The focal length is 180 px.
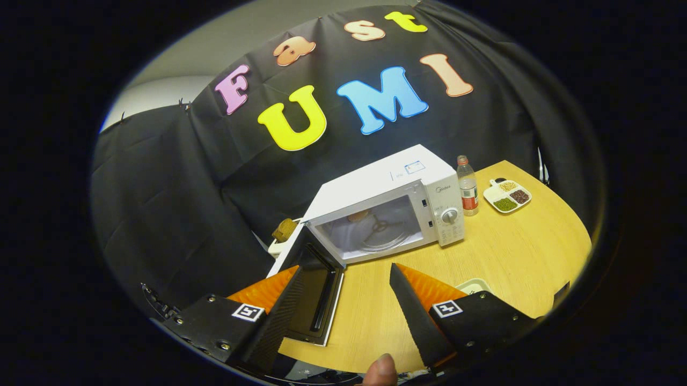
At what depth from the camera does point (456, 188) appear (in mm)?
309

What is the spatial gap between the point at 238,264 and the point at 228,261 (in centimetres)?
6.8

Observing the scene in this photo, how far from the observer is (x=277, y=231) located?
0.669 metres

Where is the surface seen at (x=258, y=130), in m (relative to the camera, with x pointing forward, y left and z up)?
(0.726, 0.427, 0.383)

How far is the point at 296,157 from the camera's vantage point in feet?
2.564

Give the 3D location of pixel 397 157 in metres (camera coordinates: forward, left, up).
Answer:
(0.543, -0.179, 0.152)

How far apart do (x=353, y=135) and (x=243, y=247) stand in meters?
0.895

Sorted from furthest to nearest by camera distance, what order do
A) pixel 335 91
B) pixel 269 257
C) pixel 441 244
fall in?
pixel 269 257
pixel 335 91
pixel 441 244

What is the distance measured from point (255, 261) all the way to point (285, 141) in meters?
0.771

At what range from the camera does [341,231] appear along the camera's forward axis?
1.880 feet

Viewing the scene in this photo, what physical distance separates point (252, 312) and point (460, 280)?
428mm

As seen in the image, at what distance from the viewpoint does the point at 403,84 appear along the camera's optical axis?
57.1 cm

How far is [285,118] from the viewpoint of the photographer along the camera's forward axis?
70.2cm

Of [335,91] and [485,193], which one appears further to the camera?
[335,91]

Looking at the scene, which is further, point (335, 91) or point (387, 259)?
point (335, 91)

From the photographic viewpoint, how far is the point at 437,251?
413 millimetres

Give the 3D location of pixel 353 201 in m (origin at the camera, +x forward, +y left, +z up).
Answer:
(0.409, -0.024, -0.011)

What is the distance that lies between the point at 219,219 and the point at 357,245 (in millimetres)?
803

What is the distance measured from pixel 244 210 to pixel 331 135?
71.3 cm

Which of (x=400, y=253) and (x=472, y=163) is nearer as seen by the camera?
(x=400, y=253)

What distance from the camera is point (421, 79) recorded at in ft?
1.755

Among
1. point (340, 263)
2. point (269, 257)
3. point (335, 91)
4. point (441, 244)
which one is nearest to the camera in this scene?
point (441, 244)

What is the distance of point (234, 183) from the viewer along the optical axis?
2.813 ft
